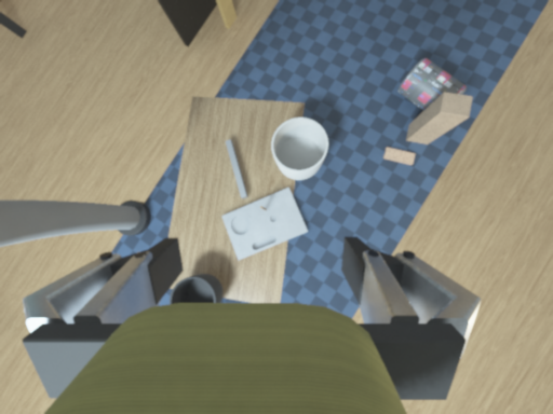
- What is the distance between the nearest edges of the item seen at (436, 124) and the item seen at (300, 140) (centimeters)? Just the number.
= 19.6
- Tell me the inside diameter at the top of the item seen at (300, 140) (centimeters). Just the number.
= 10.9
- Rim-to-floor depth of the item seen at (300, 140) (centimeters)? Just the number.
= 7.9
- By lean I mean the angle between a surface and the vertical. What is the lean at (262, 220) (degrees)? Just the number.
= 90
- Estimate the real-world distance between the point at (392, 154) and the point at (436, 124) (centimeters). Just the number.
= 9.9
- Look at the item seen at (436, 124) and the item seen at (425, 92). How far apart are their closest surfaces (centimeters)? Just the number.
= 1.1
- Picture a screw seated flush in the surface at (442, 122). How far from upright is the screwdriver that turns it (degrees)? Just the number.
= 90
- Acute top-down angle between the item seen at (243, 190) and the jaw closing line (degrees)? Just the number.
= 74
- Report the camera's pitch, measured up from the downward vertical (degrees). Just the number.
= 8
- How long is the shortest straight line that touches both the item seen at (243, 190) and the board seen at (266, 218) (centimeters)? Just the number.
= 1.8
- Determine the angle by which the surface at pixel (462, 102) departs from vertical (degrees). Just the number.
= 90
